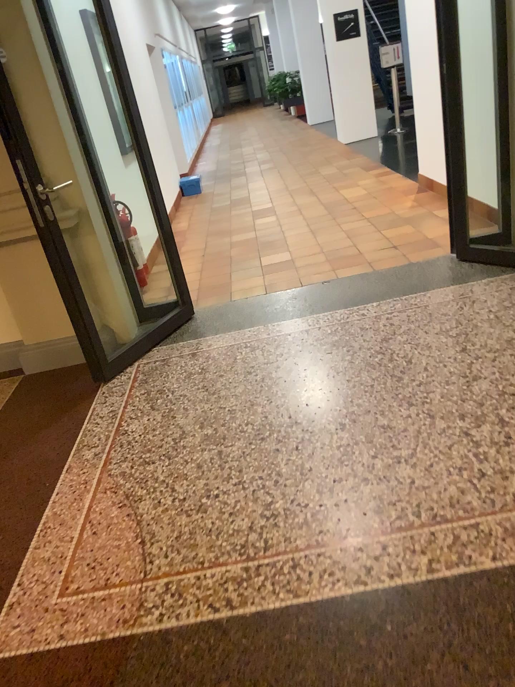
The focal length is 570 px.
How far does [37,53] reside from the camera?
3.00m

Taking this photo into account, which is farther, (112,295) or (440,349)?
(112,295)

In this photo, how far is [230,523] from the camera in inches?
76.1

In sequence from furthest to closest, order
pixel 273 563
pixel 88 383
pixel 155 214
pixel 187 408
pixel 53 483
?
pixel 155 214, pixel 88 383, pixel 187 408, pixel 53 483, pixel 273 563

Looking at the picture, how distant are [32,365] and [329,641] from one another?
2.65 m

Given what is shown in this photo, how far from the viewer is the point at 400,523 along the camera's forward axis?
1780mm

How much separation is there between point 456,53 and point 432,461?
2460mm

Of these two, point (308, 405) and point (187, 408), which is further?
point (187, 408)

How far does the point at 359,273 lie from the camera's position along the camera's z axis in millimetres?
3861

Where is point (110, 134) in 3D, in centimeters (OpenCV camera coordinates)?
(-117, -162, 457)

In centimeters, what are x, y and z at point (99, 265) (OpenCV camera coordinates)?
(-94, -42, 341)

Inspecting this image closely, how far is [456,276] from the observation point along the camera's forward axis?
350 centimetres

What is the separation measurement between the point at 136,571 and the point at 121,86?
9.20 ft

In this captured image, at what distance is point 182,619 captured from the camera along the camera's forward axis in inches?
63.7

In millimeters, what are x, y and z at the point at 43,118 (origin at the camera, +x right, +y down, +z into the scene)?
(-1138, -1162, 3045)

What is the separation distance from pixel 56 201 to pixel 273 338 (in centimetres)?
143

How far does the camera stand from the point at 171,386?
2.94 meters

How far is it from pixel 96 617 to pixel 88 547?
0.31m

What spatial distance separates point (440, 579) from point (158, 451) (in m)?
1.27

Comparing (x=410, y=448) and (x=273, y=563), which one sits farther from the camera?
(x=410, y=448)

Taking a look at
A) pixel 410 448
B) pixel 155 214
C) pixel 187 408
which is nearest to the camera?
pixel 410 448

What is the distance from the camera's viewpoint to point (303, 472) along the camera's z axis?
210cm

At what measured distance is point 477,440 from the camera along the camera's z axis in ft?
6.73
